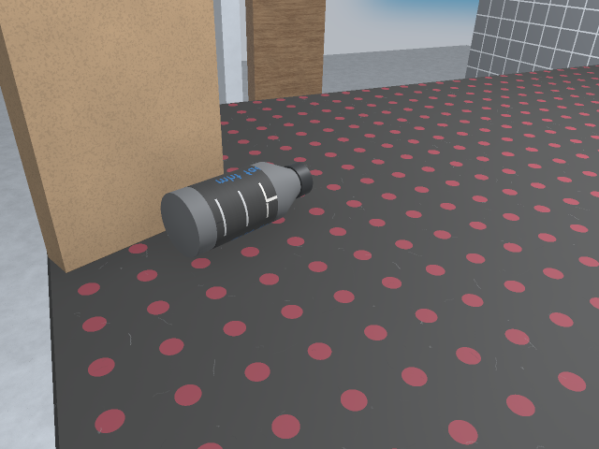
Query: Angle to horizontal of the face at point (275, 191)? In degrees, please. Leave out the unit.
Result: 62
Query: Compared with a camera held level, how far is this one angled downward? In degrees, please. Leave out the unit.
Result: 30
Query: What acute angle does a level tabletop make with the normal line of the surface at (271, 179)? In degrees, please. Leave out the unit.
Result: 51
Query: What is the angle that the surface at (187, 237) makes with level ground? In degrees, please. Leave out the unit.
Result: 90
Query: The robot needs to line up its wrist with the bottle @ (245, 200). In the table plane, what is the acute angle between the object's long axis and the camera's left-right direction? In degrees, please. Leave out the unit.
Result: 45
